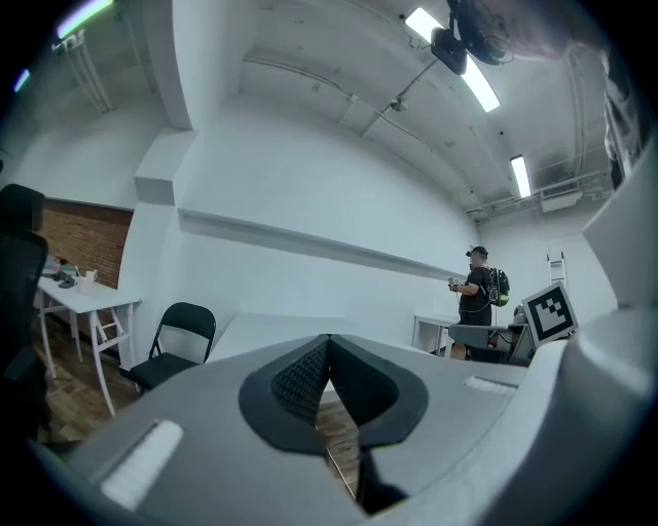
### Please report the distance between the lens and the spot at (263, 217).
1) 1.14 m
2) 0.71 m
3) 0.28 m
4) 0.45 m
1)

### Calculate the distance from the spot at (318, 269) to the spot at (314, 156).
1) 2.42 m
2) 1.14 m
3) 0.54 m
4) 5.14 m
2)

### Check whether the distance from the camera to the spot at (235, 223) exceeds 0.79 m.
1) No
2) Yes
2)

